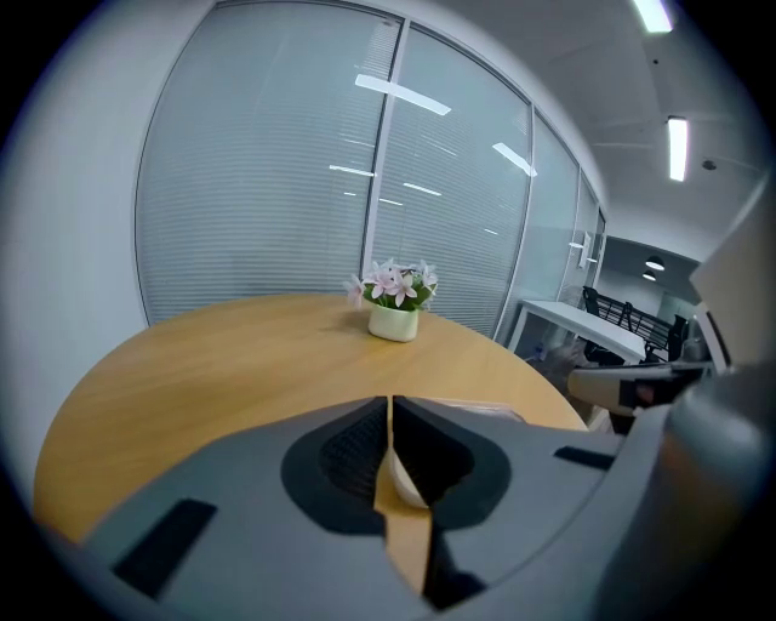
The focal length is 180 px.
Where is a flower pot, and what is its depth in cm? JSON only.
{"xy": [394, 322], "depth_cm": 41.9}
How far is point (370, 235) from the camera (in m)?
0.73
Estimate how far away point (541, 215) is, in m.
1.09
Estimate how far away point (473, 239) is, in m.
0.94
